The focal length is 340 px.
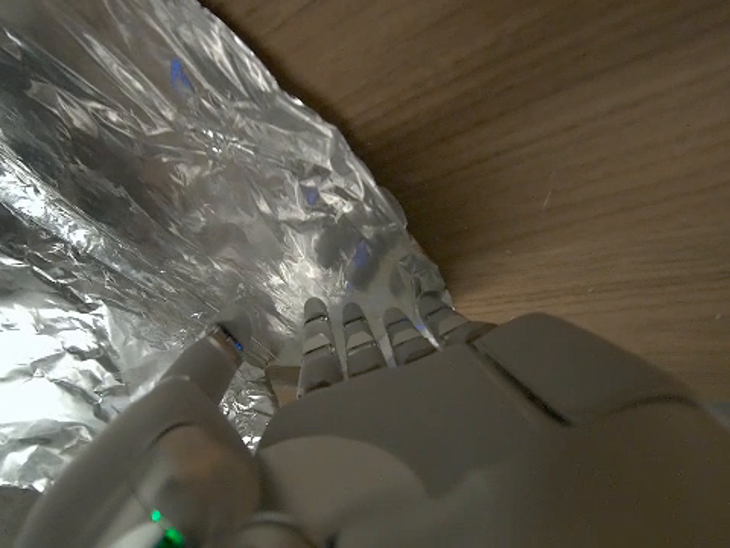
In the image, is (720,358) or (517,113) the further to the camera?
(720,358)

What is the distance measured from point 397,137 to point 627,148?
0.076 m

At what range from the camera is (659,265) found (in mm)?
162

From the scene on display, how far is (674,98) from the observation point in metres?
0.114

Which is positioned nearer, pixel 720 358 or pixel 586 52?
pixel 586 52

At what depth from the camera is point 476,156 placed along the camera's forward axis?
0.138 meters

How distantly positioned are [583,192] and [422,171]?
60 mm

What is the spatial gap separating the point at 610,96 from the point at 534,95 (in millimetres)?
21

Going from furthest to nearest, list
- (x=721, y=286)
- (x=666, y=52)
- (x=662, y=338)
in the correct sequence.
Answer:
(x=662, y=338)
(x=721, y=286)
(x=666, y=52)

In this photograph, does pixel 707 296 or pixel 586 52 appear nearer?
pixel 586 52

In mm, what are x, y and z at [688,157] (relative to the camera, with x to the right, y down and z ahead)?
(104, -35, 126)

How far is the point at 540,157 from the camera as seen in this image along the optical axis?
0.134 metres

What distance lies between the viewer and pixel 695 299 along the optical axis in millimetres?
173

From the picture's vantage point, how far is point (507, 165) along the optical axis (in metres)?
0.139

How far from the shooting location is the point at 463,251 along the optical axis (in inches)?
6.99

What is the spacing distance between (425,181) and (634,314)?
12.6cm

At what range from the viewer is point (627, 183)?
0.448 ft

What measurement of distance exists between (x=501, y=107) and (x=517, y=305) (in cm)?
10.9

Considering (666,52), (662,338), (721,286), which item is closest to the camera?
(666,52)

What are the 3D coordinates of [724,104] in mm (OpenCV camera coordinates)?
(102, -45, 114)

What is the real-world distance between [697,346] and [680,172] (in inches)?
4.44

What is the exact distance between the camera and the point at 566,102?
11.9cm

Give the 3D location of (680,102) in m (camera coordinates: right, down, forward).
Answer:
(0.092, -0.046, 0.115)
